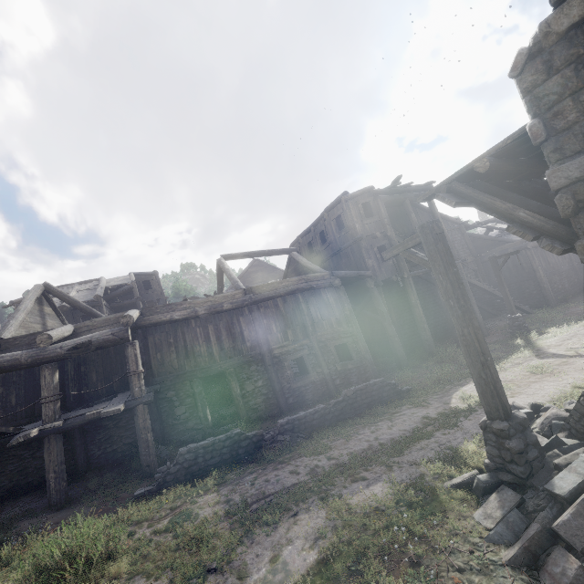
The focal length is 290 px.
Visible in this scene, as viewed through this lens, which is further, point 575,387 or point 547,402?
point 575,387

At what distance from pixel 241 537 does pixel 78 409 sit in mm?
7575

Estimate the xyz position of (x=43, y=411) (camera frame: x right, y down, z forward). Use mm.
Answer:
(-7205, 3450, 8461)

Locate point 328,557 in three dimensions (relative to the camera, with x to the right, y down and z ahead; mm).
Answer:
(531, 3918, 4301)

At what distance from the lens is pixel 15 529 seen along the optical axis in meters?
7.32

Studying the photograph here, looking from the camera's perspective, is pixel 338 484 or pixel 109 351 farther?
pixel 109 351

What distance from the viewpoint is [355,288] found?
1702 centimetres

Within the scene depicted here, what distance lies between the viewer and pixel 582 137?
4352mm

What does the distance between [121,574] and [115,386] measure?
7.46 metres

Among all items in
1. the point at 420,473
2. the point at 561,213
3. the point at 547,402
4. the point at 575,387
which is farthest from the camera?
the point at 575,387

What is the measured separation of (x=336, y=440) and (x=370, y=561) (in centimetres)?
418

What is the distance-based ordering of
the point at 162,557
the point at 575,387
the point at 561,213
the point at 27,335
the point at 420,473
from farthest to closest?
the point at 27,335 → the point at 575,387 → the point at 420,473 → the point at 162,557 → the point at 561,213

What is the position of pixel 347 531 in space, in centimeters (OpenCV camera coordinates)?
(88, 382, 466)

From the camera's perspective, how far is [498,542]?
400cm

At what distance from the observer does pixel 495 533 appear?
407cm

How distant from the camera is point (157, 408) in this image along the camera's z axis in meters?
11.3

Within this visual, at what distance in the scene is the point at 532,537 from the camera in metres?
3.68

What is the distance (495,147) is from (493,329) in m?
17.9

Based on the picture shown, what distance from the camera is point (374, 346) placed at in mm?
19312

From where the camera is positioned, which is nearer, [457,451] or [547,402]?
[457,451]

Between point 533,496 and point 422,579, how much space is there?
2131 mm

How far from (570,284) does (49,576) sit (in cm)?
3271

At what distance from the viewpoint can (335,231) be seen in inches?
747
